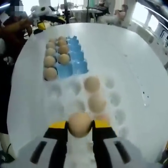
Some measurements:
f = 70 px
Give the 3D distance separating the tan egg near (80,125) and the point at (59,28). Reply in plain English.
Straight-line distance, the tan egg near (80,125) to the point at (59,28): 61 cm.

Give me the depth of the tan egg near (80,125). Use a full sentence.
The range from the camera to the tan egg near (80,125) is 9 cm.

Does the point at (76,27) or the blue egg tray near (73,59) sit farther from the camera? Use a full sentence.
Between the point at (76,27) and the blue egg tray near (73,59), the object deeper in the scene is the point at (76,27).

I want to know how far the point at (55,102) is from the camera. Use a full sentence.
The point at (55,102) appears at a camera distance of 18 cm.

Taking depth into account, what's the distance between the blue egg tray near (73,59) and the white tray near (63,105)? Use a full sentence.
A straight line from the blue egg tray near (73,59) to the white tray near (63,105) would be 15 cm long.

